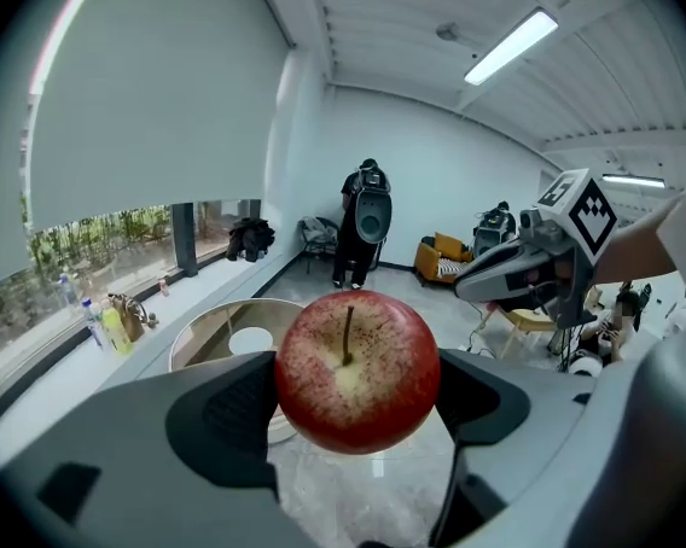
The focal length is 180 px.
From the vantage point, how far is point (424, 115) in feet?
7.142

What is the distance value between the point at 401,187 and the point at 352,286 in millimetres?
1816

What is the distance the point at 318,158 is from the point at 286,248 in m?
1.557

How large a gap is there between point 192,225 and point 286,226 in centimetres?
122.9

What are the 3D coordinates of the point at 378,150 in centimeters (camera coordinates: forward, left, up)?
(248.6, -53.8, 194.7)

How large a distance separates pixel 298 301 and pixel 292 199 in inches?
48.91

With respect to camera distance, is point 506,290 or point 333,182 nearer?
point 506,290

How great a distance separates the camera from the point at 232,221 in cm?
172.5

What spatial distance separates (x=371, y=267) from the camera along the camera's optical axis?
2.986m

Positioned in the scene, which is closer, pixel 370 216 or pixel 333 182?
pixel 370 216

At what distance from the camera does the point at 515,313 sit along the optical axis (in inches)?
47.83

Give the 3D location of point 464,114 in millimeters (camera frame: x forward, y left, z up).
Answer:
(1974, -1919, 2585)

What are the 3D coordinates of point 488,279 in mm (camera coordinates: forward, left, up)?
(163, -156, -7)

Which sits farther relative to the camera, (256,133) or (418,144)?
(418,144)

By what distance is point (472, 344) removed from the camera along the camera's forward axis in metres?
1.490

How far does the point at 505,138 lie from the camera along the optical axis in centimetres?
206.6

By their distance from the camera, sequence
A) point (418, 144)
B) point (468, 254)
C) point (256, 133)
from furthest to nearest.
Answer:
point (468, 254)
point (418, 144)
point (256, 133)

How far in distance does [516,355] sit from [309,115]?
12.070ft

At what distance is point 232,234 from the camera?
157.1 cm

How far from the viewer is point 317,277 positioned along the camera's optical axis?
2456mm

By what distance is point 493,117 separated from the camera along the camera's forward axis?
188.5 centimetres

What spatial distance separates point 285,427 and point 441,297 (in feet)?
8.231

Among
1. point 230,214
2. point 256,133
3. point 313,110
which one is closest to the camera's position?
point 256,133
